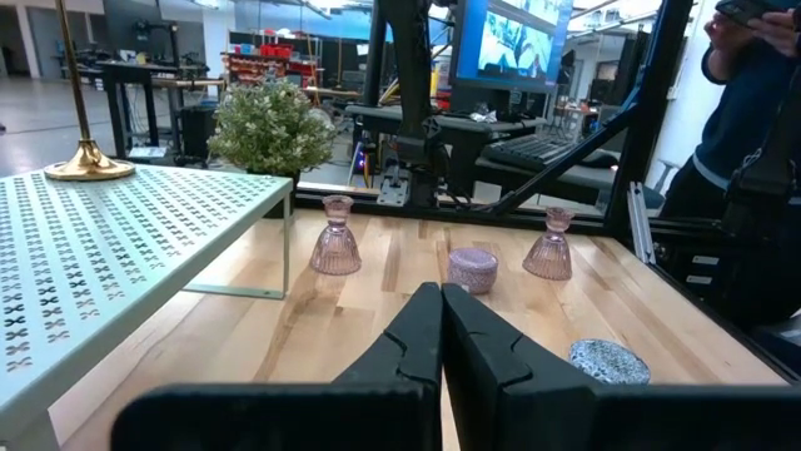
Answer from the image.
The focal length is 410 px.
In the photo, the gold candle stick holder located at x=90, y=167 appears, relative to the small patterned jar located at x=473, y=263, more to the left.
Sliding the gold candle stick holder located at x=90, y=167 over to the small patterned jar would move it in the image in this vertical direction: down.
